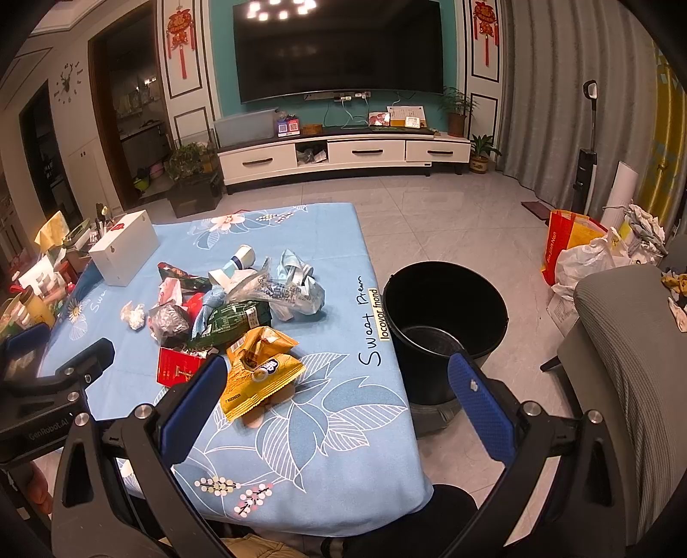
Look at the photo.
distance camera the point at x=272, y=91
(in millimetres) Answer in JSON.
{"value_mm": 1640}
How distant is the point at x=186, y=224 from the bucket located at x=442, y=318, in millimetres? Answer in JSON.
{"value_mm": 750}
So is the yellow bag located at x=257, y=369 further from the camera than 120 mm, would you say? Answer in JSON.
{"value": true}
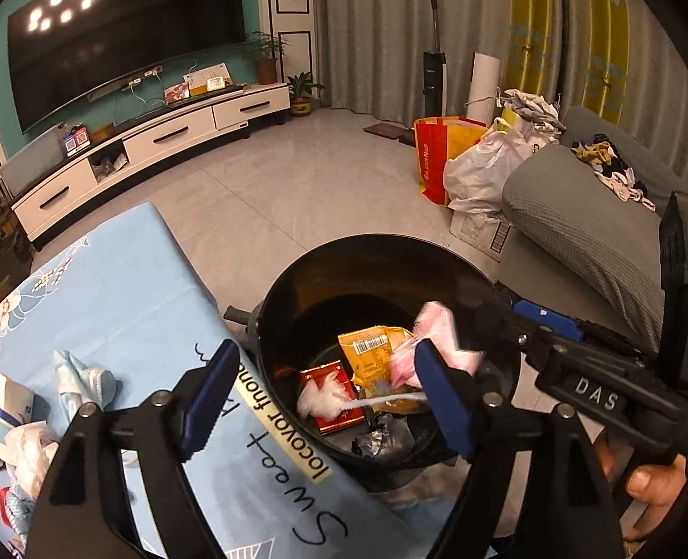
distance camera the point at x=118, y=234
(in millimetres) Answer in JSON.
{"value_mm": 300}
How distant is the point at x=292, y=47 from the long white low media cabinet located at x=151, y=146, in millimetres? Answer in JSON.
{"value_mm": 1414}
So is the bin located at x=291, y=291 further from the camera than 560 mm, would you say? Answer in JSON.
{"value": false}
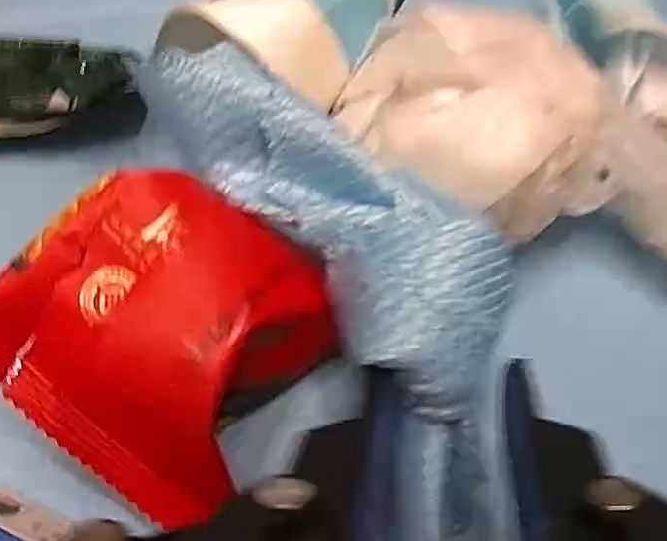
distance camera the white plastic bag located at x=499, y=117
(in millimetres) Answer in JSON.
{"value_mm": 132}
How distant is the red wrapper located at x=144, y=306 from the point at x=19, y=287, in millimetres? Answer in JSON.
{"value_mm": 27}
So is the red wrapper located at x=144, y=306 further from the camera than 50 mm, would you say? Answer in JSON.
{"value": true}
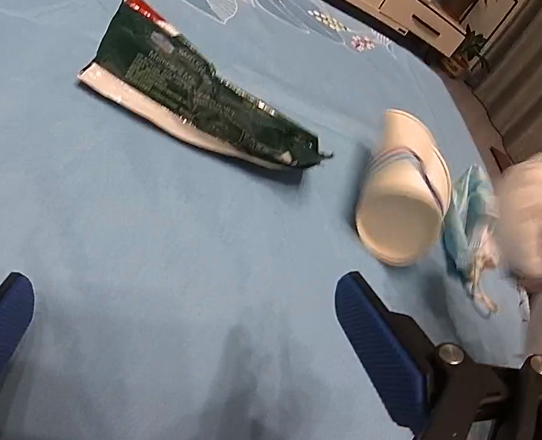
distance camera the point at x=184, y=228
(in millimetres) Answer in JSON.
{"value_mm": 168}
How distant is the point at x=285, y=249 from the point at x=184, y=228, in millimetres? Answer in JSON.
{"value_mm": 55}
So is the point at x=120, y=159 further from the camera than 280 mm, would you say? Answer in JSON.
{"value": false}
